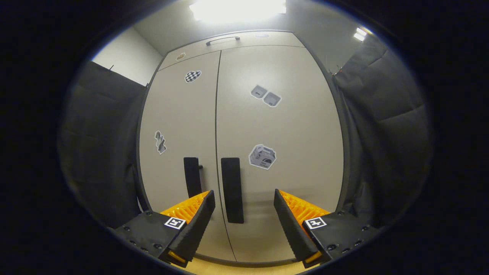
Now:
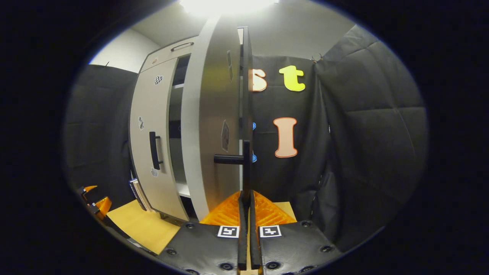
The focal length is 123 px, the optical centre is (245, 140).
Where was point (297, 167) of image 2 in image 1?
hidden
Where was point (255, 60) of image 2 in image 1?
hidden
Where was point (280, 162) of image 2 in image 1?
hidden
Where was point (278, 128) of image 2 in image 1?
hidden
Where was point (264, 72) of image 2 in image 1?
hidden
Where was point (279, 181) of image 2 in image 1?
hidden
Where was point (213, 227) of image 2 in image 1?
on the gripper
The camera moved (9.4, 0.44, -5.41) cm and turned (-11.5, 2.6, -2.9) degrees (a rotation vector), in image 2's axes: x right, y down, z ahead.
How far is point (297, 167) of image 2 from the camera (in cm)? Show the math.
In image 1: hidden, so can't triangulate
Estimated depth ≈ 41.4 cm
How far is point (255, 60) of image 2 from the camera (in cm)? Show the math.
In image 1: hidden, so can't triangulate
Estimated depth ≈ 40.1 cm
